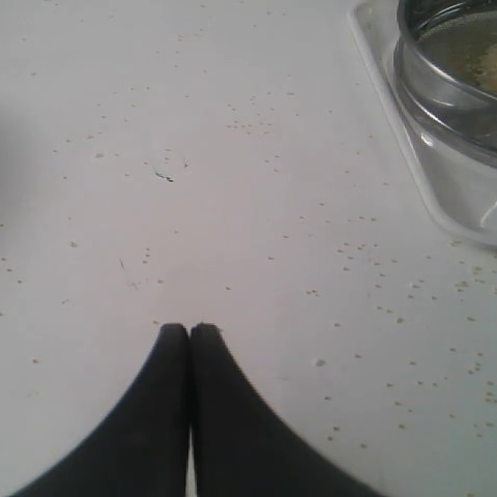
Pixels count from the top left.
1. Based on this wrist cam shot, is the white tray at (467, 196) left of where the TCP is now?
nope
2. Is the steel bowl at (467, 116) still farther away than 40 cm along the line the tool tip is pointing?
nope
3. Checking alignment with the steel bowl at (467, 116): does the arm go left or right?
right
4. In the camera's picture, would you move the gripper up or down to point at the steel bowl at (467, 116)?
up
